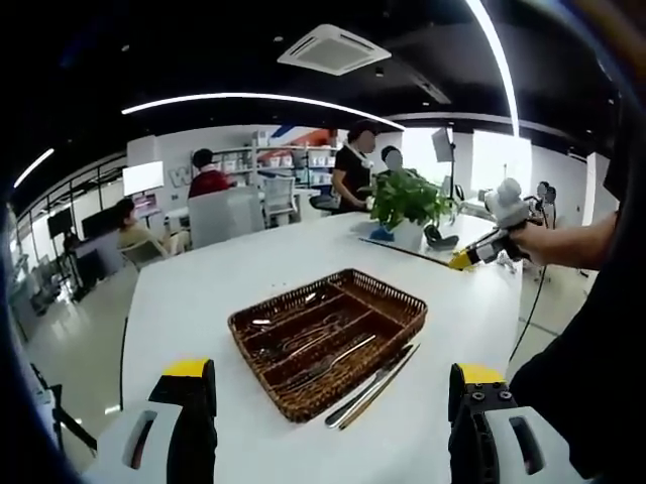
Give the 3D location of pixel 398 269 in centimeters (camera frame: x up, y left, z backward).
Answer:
(-2.9, -21.5, -69.3)

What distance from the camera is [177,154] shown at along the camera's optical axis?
375.5cm

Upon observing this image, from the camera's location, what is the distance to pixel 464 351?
343 millimetres

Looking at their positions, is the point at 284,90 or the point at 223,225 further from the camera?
the point at 284,90

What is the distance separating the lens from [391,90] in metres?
3.203

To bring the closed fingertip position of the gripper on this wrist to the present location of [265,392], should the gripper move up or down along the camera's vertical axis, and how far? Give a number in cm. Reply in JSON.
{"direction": "down", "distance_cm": 16.2}

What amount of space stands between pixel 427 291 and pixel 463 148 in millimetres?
5107

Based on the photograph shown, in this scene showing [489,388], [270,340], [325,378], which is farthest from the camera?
[270,340]

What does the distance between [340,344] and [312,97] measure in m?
5.074

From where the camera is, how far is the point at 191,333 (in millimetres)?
390

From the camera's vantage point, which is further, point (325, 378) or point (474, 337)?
point (474, 337)

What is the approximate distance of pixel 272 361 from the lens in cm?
33.9

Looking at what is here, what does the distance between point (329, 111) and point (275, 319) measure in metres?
6.171

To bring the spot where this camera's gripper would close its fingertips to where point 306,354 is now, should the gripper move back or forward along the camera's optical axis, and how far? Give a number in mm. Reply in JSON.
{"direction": "forward", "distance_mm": 198}

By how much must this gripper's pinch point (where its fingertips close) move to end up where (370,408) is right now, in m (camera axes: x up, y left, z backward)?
(-0.171, -0.057, -0.135)

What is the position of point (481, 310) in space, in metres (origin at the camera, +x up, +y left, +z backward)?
(-0.131, -0.393, -0.456)

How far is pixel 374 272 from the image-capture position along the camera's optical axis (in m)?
0.671

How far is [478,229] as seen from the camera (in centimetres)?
121.7

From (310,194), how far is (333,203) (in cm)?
114.1

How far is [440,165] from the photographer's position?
4408mm

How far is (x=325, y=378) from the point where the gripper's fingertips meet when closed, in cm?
23.7

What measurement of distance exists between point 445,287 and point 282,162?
5642 mm

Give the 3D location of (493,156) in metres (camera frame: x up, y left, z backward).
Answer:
(2.288, -3.478, -3.262)

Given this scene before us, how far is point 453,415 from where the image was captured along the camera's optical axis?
0.216 feet

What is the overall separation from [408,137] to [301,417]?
6.404m

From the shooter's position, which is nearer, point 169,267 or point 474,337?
point 474,337

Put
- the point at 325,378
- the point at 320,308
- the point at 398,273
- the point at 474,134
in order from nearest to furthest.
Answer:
the point at 325,378
the point at 320,308
the point at 398,273
the point at 474,134
